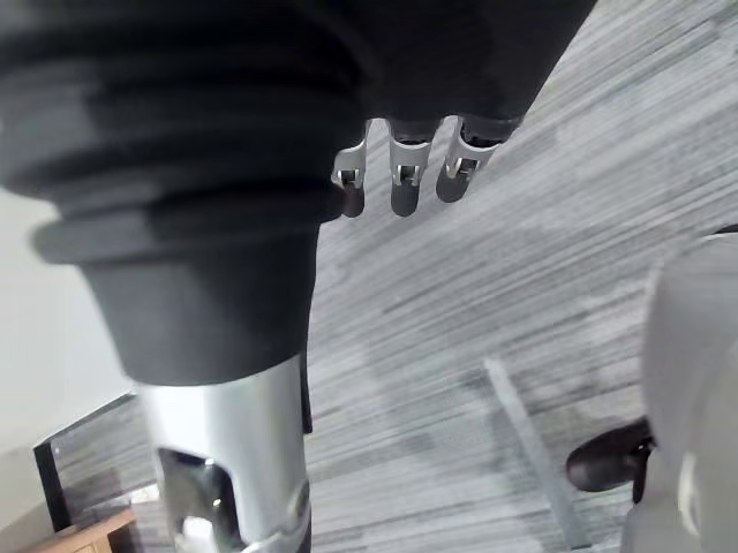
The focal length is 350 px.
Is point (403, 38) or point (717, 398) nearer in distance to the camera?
point (403, 38)

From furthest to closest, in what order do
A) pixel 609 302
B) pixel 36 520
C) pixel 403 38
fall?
pixel 36 520, pixel 609 302, pixel 403 38

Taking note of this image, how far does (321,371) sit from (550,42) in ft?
2.267

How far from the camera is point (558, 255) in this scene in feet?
1.707

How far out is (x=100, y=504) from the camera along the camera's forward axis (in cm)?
102.9

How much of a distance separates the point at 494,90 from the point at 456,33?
27 mm

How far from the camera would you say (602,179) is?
0.495 metres

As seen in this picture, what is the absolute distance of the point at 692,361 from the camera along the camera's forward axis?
0.146 meters

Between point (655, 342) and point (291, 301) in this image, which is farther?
point (655, 342)

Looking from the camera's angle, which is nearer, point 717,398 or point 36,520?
point 717,398

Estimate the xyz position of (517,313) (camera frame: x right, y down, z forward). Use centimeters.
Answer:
(24.8, 3.9, 54.7)

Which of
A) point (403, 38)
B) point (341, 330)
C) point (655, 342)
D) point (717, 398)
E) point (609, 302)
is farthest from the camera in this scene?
point (341, 330)

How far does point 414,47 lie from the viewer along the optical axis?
0.219ft

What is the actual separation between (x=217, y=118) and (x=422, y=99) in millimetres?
57

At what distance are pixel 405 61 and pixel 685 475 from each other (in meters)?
0.184

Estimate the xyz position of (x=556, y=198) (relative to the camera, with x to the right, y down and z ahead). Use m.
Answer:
(0.295, -0.136, 0.521)

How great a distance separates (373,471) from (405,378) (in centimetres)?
20.2

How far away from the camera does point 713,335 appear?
0.138 meters

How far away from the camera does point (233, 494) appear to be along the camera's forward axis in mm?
61

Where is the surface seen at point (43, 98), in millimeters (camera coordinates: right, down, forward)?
(-37, -23, 40)

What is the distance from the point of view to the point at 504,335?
1.823 feet

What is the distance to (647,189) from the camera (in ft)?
1.548

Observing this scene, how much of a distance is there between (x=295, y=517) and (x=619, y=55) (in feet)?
2.213
